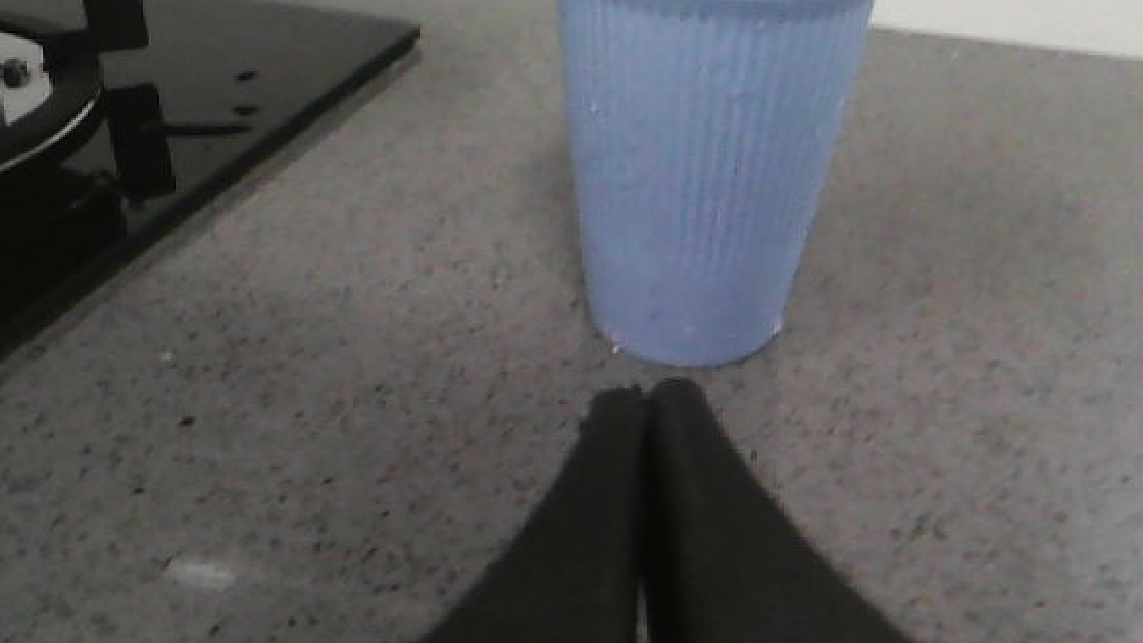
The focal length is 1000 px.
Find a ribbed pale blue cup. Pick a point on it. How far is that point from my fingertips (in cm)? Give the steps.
Where the fingertips would meet: pixel (660, 458), depth ≈ 11.7 cm
Ribbed pale blue cup: pixel (713, 15), depth ≈ 20.6 cm
Ahead = object depth - fingertip depth = 20.6 - 11.7 = 8.9 cm
Right of the fingertips ≈ 1.1 cm
Down from the fingertips ≈ -6.7 cm
Straight-line distance = √(ahead² + right² + down²) = √(8.9² + 1.1² + (-6.7)²) = 11.2 cm
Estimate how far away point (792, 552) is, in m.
0.079
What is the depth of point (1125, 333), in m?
0.297
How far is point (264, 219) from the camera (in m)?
0.325
